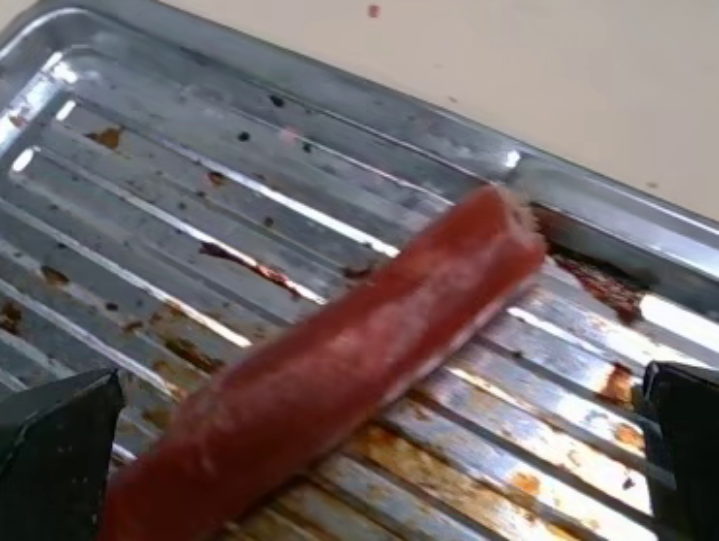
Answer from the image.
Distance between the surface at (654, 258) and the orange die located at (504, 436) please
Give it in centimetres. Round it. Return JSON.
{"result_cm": null}
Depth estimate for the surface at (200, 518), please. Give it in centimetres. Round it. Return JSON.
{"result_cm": 10}
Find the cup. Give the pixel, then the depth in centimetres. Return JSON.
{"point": null, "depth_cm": null}
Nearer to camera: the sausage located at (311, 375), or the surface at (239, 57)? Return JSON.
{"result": "sausage located at (311, 375)"}
